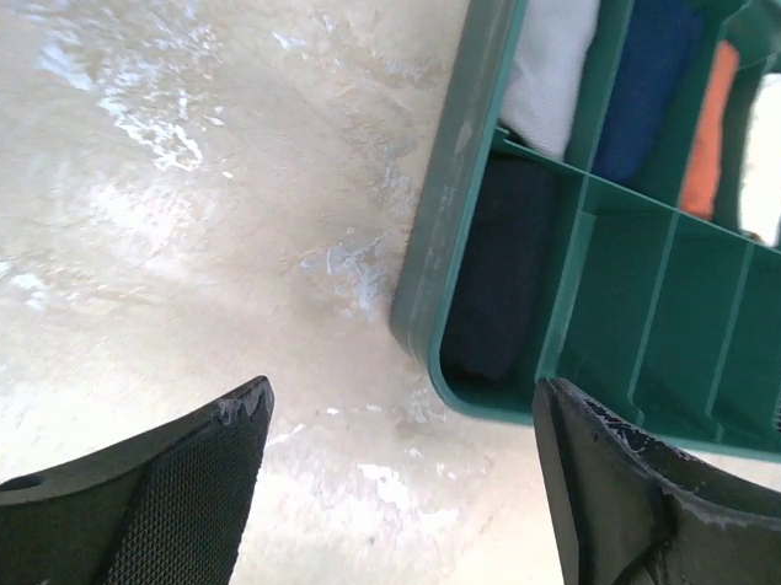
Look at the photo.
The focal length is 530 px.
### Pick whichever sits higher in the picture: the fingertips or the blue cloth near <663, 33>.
the blue cloth near <663, 33>

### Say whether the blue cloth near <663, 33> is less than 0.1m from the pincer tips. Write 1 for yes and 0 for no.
0

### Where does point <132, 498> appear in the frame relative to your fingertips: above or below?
below

